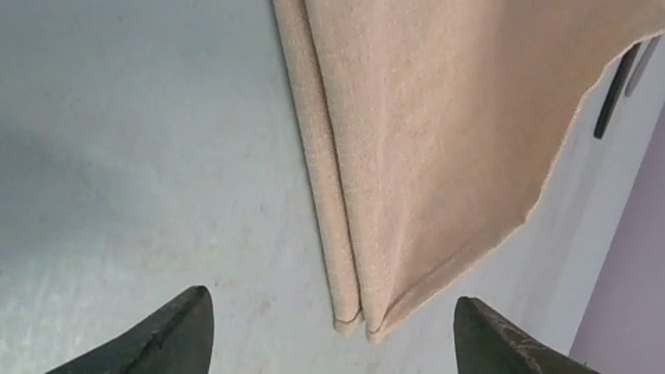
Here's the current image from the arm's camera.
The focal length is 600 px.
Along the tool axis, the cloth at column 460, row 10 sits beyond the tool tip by 15cm.
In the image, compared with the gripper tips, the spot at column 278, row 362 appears lower.
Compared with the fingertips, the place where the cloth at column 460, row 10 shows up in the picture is higher.
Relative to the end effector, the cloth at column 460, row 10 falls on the right.
